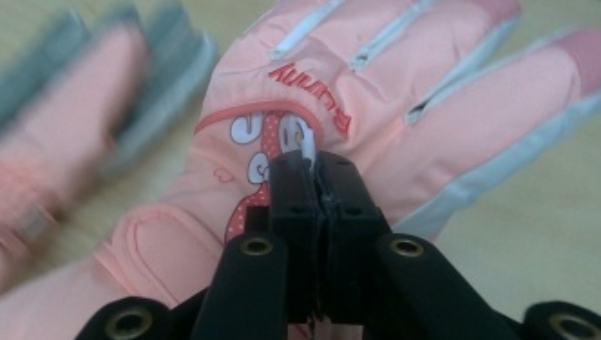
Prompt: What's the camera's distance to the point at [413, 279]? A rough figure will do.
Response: Around 6 cm.

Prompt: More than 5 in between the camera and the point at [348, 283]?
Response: No.

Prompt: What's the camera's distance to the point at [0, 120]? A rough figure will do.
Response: Around 19 cm.

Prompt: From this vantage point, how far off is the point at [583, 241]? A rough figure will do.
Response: Around 24 cm.

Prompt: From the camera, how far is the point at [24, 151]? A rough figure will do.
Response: Around 17 cm.

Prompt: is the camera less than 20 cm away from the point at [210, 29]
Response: No.

